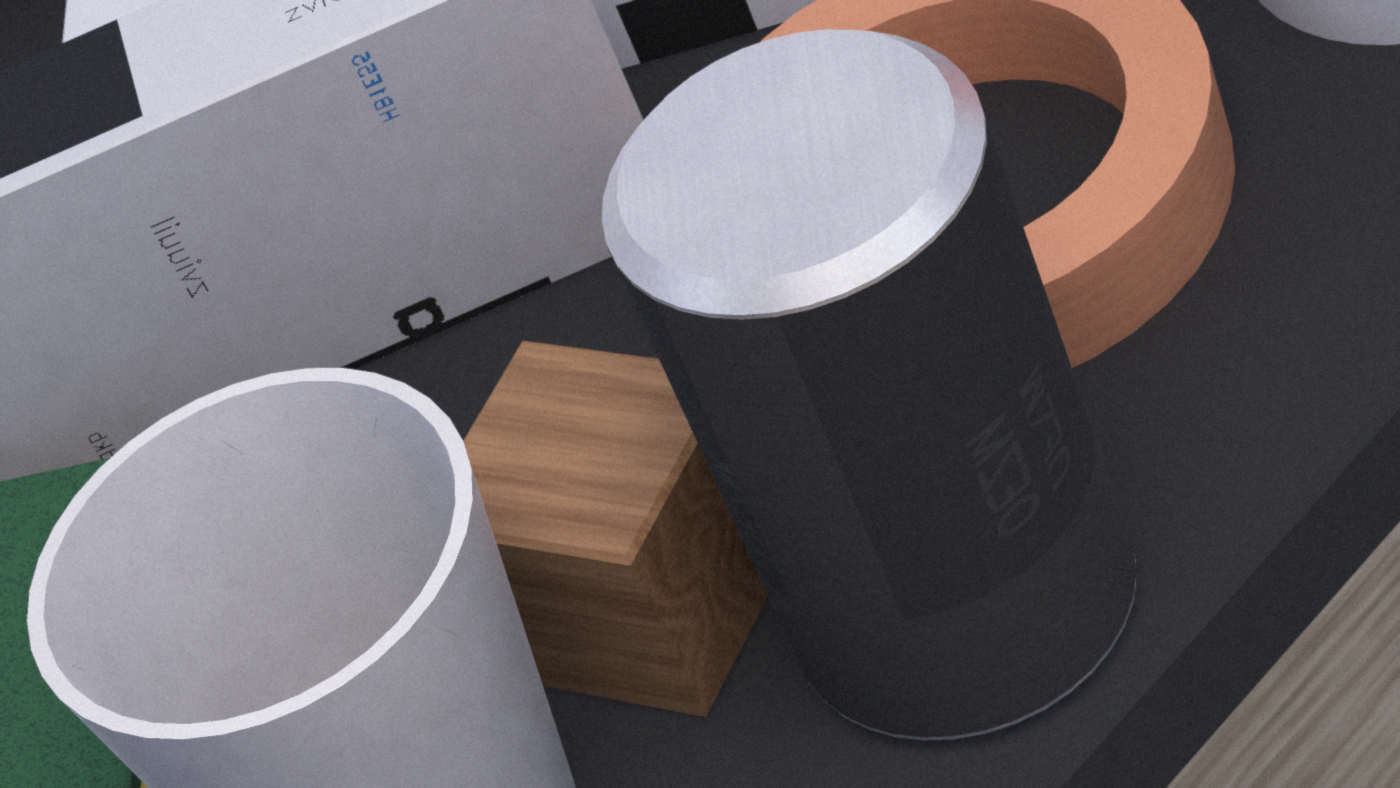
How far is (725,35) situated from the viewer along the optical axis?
0.81 m

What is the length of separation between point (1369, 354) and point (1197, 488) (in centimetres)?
4.4

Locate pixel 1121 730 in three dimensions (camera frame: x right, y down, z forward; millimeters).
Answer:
(76, 61, 648)

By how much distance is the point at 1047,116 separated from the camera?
75.8cm

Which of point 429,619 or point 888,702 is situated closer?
point 429,619

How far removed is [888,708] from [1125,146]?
5.25 inches

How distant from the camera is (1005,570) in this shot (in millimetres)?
620

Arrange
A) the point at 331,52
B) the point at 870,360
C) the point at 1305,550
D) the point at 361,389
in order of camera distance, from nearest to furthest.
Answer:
1. the point at 870,360
2. the point at 361,389
3. the point at 1305,550
4. the point at 331,52

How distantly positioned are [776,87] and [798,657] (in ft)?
0.38

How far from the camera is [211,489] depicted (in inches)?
25.21

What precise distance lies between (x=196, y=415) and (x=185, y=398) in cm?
13.2

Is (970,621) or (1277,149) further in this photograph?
(1277,149)

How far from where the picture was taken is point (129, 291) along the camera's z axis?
29.13 inches

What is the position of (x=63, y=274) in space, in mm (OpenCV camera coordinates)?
(-130, -24, 733)

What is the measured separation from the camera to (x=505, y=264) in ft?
2.50

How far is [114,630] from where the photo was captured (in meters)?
0.63

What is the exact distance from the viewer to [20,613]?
71.4 centimetres
